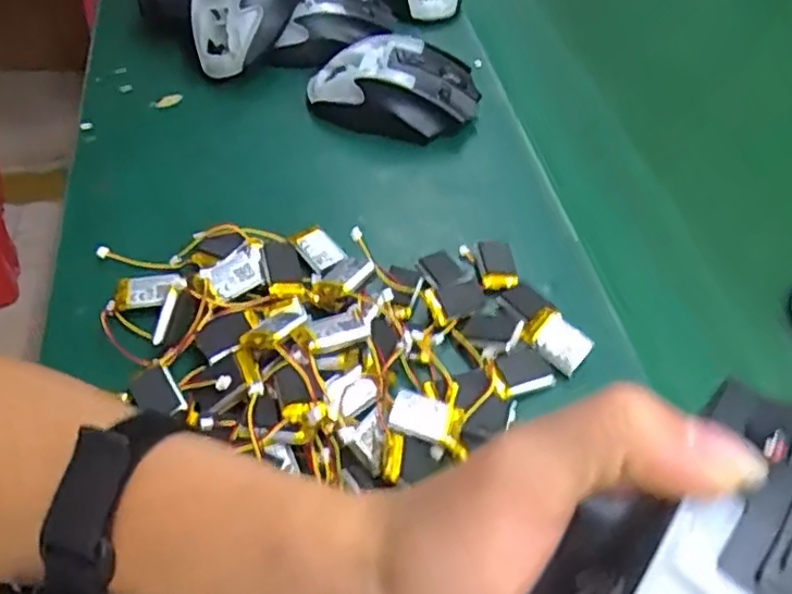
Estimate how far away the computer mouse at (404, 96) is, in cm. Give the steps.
Opposite edges: (310, 78), (477, 112)
True span ≈ 11.6 cm
Apparent span = √((477 − 310)² + (112 − 78)²) = 170 px
Focal length ≈ 690 px
Depth = focal length × true span / apparent span = 690 × 11.6 / 170 = 47.1 cm
